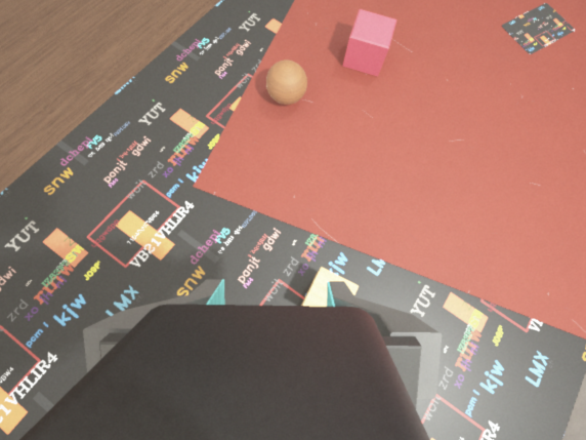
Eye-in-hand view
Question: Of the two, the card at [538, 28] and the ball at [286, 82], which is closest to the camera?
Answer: The ball

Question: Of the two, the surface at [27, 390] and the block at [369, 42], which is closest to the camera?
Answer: The surface at [27, 390]

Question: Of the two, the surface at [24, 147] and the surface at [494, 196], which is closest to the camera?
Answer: The surface at [494, 196]

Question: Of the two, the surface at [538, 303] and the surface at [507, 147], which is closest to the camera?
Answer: The surface at [538, 303]

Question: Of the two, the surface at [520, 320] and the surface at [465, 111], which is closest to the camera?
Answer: The surface at [520, 320]

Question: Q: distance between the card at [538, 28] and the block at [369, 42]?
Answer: 25 centimetres

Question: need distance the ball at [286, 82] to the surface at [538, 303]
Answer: 32 centimetres

